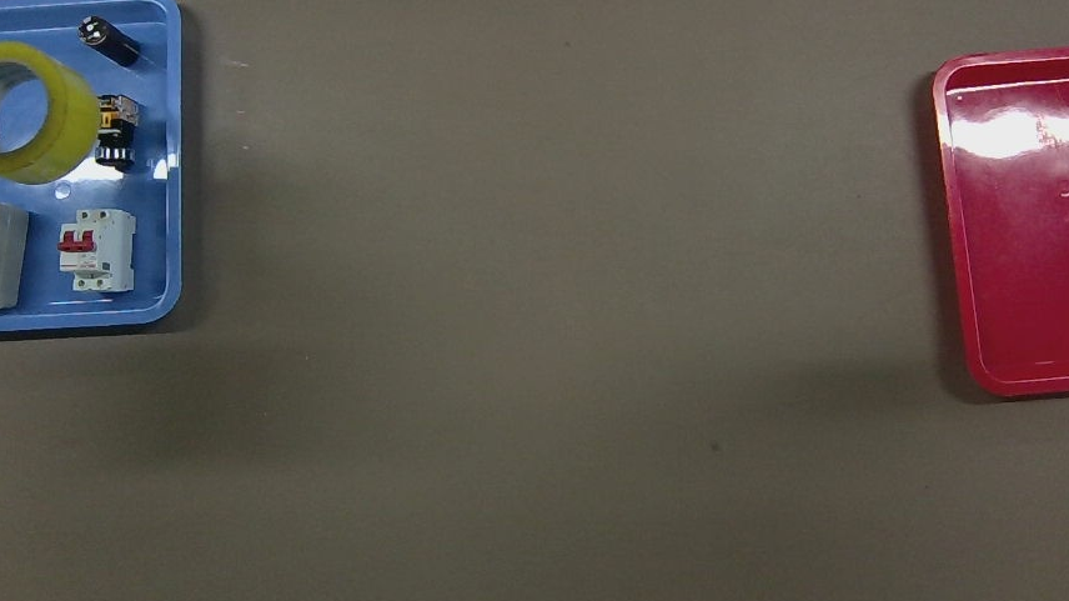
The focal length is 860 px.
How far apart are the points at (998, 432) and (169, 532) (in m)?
0.81
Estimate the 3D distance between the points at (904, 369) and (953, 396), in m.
0.06
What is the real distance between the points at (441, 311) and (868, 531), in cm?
46.7
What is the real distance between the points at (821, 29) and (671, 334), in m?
0.35
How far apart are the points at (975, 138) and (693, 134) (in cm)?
28.2
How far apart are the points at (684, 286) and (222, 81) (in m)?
0.51
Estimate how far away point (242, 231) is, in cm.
85.6
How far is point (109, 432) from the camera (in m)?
0.83
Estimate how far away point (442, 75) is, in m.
0.88
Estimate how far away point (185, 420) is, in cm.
83.3
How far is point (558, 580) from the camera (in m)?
0.82
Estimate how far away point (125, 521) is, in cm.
81.6
